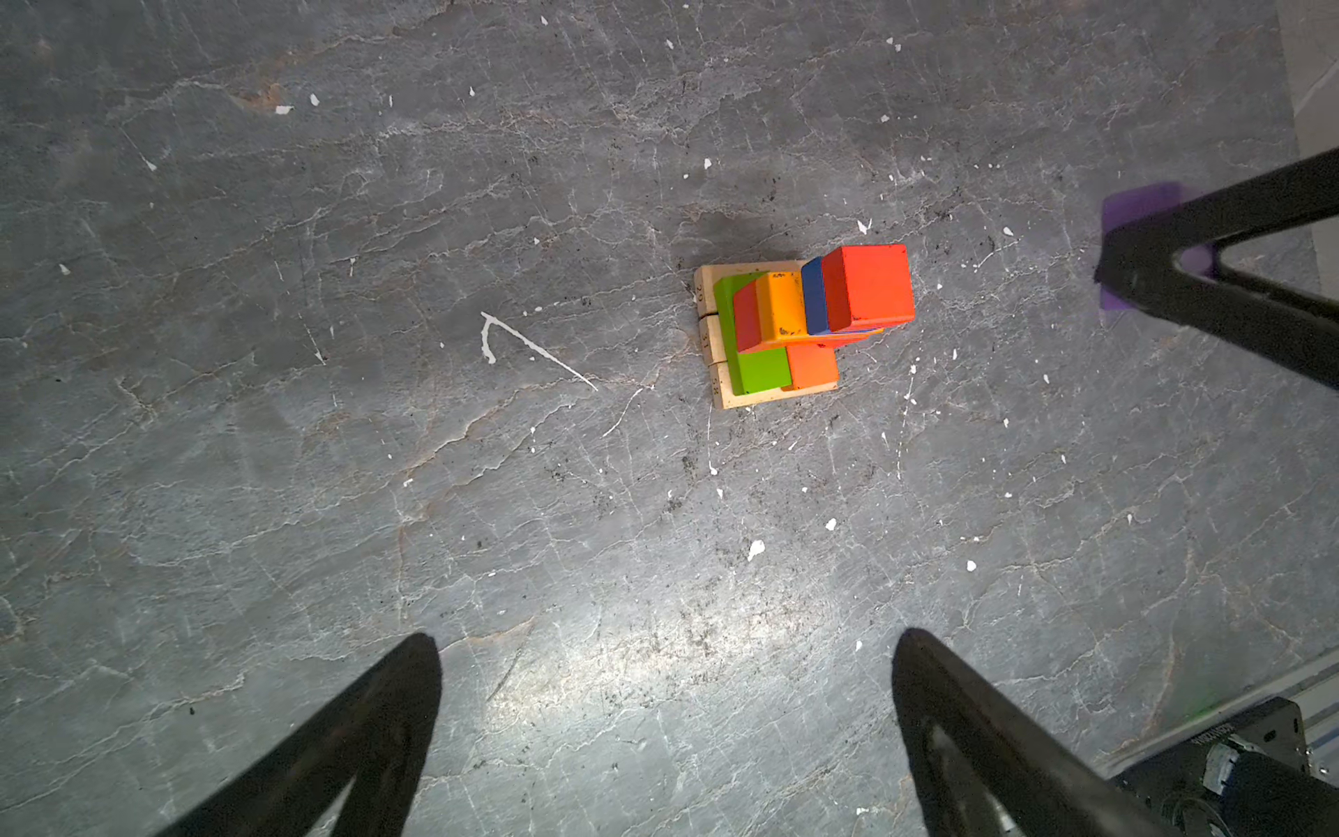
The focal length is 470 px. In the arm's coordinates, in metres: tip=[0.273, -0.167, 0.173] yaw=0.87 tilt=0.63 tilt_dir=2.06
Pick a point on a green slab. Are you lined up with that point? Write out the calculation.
Green slab: pixel (760, 370)
Going straight down, the gripper lands at: (584, 532)
Offset right in the image: about 0.088 m
Offset up in the image: about 0.080 m
Image right, in the arm's axes = (cos(yaw), sin(yaw)) = (cos(0.87), sin(0.87)) = (0.645, 0.764)
Image up, in the arm's axes = (-sin(yaw), cos(yaw)) = (-0.764, 0.645)
Move = offset right * image right + offset up * image up = 0.088 * (0.645, 0.764) + 0.080 * (-0.764, 0.645) = (-0.004, 0.119) m
Goal = tip + move = (0.273, -0.167) + (-0.004, 0.119) = (0.269, -0.048) m
Length of the move = sqrt((-0.004)^2 + 0.119^2) = 0.119 m
Lined up (within 0.02 m)? 0.119 >= 0.02, so no
